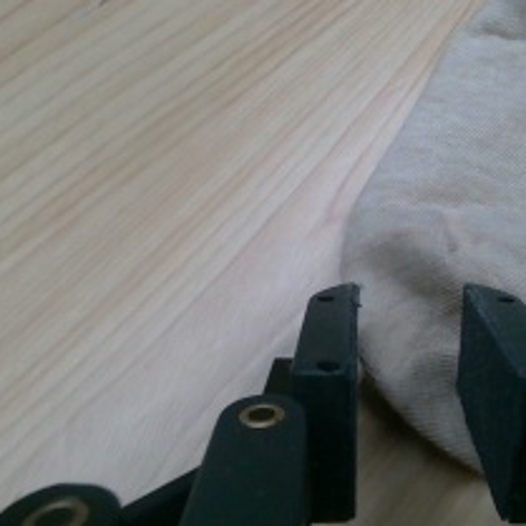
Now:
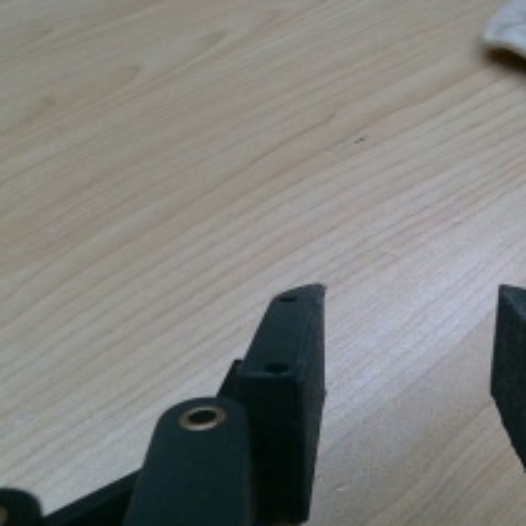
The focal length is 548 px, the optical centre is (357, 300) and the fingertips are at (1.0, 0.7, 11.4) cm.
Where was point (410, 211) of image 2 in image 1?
[184, 82]
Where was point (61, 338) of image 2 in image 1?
out of view
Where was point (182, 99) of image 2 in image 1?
out of view
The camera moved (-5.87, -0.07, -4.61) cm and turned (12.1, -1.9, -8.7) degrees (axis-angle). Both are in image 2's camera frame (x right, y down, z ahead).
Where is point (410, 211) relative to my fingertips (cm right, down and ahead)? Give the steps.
Same point in image 1: (184, 82)
Lens distortion: small
With the camera's turn undone = (184, 82) rotated by (-12.1, 1.9, 8.7) degrees = (238, 188)
Disparity in x = 238 - 410 = -172 px
Pixels from centre = 238 - 357 = -119 px
Depth = (focal length * move right - pixels from centre * move ahead) / disparity = (548 * (-5.87) - (-119) * (-4.61)) / (-172) = (-3216.76 - 548.59) / (-172) = -3765.35 / (-172) = 21.9 cm
Right of the camera = (x - centre x) * depth / focal length = (410 - 357) * 21.9 / 548 = 2.1 cm
Down from the camera = (y - centre y) * depth / focal length = (211 - 300) * 21.9 / 548 = -3.6 cm
Offset = (right, down, depth) - fingertips = (2.1, -3.6, 21.9) - (1.0, 0.7, 11.4) = (1.1, -4.3, 10.5) cm
Between the fingers? no
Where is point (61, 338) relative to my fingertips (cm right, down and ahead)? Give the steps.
Same point in image 1: out of view, so can't triangulate
Depth by eye: about 17.4 cm
Right of the camera = (x - centre x) * depth / focal length = (61 - 357) * 17.4 / 548 = -9.4 cm
Down from the camera = (y - centre y) * depth / focal length = (338 - 300) * 17.4 / 548 = 1.2 cm
Offset = (right, down, depth) - fingertips = (-9.4, 1.2, 17.4) - (1.0, 0.7, 11.4) = (-10.4, 0.5, 6.0) cm
Between the fingers? no
